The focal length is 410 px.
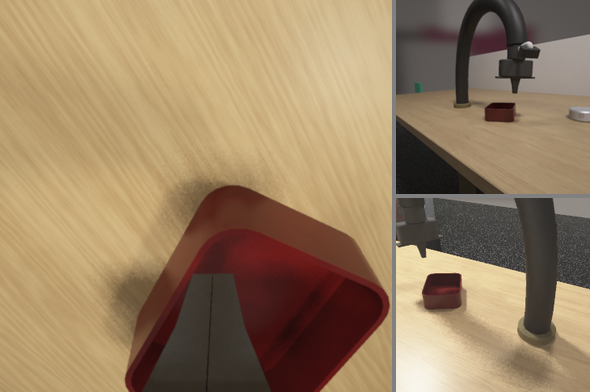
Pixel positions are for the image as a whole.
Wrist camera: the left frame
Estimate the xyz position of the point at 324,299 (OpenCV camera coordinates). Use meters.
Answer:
(0.079, 0.064, 0.250)

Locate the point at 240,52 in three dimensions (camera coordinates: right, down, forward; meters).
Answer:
(0.021, -0.066, 0.189)

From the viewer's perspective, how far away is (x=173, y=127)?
0.21m

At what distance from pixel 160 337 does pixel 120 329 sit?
2.6 cm

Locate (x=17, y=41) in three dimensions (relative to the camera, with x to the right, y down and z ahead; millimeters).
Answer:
(-80, -69, 190)

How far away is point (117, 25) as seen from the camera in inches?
7.30

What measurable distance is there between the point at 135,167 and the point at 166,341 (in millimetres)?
121

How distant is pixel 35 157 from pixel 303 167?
0.453 feet

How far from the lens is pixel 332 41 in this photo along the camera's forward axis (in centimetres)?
18.5

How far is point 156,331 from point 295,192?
10.2 centimetres

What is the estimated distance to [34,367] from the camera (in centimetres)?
28.4

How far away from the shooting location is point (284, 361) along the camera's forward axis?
267mm

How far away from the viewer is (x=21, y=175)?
8.65 inches

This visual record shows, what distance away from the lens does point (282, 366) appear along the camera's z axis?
0.27m

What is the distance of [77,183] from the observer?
0.726 ft

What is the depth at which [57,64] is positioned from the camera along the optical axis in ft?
0.64
